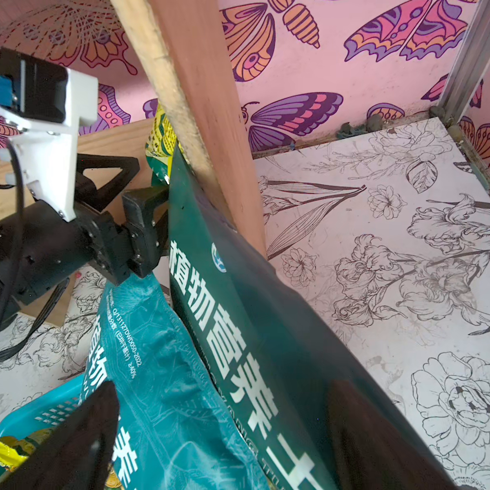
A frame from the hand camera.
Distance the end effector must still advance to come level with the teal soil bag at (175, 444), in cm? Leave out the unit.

4

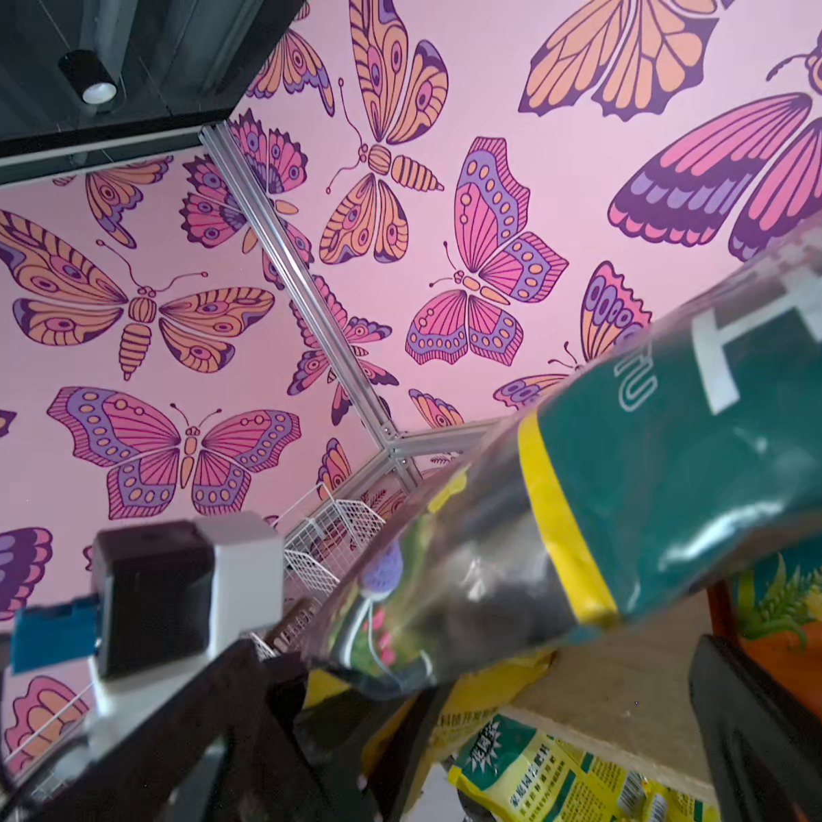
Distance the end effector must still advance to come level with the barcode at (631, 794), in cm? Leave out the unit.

12

